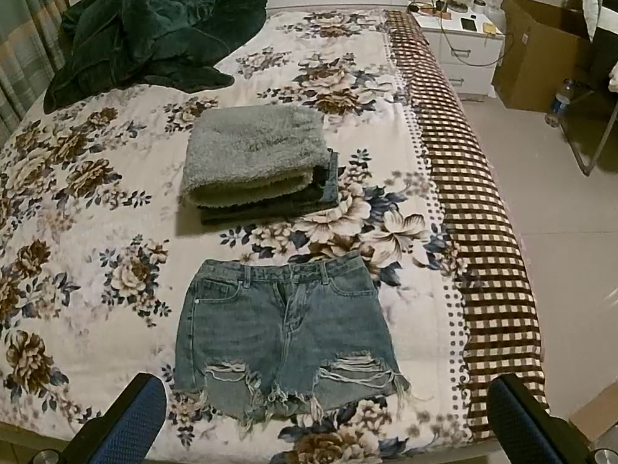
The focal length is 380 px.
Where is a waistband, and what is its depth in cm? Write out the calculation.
Location: (296, 272)
Edges: (195, 275), (363, 265)
Span in pixels = sqrt((363 - 195)^2 + (275 - 265)^2) = 168 px
Actual span ≈ 37.6 cm
Distance from the camera = focal length * actual span / span in pixels = 380 * 37.6 / 168 = 85.0 cm
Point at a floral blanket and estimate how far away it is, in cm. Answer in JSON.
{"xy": [78, 241], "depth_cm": 89.5}
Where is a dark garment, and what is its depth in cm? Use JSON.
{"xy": [165, 25], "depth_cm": 118.8}
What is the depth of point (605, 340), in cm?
123.9
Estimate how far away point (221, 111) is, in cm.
86.4
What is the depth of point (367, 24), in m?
1.511
